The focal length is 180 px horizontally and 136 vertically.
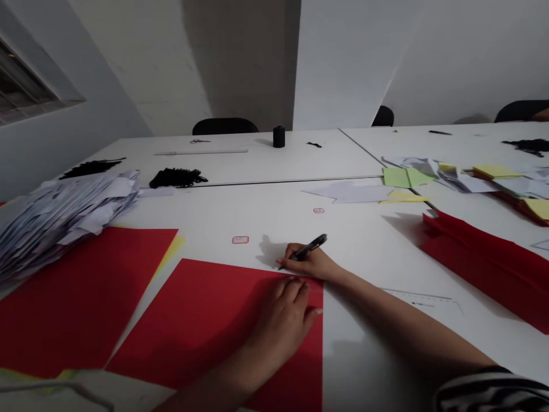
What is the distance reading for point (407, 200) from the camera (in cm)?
53.7

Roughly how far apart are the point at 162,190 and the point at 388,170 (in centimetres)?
77.9

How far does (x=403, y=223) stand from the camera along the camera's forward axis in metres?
0.468

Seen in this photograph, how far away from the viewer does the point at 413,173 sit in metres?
0.635

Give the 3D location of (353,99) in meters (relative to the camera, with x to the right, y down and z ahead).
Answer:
(0.384, -0.688, 0.879)

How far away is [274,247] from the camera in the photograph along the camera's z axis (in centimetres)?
40.7

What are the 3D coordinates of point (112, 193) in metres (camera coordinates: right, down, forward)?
(-0.376, -0.037, 0.417)

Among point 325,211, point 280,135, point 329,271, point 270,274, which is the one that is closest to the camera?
point 329,271

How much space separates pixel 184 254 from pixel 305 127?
100.8cm

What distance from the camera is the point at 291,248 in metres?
0.336

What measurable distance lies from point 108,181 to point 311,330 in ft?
1.995

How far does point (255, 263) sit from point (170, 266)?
17.8 cm

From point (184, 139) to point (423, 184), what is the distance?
3.542 feet

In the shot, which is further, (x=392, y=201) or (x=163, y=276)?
(x=392, y=201)

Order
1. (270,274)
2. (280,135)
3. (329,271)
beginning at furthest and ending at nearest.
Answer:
(280,135)
(270,274)
(329,271)

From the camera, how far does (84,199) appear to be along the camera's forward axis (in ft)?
1.281

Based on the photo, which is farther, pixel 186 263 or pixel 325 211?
pixel 325 211

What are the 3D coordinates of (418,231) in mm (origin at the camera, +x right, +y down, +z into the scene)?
(353, 82, 442)

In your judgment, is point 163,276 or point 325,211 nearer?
point 163,276

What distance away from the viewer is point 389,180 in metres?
0.612

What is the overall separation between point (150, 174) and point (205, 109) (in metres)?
1.264

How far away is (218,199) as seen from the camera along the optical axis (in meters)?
0.543

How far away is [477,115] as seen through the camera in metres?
1.944
